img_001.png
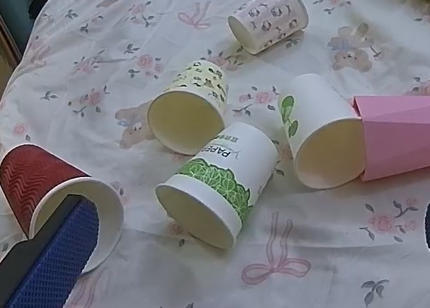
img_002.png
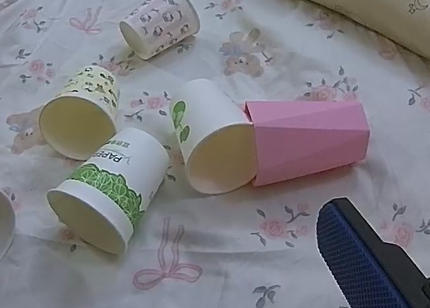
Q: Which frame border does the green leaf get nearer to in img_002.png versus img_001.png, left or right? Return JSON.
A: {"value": "left"}
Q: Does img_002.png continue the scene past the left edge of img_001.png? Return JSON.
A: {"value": "no"}
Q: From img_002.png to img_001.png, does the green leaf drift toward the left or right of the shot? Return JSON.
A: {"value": "right"}
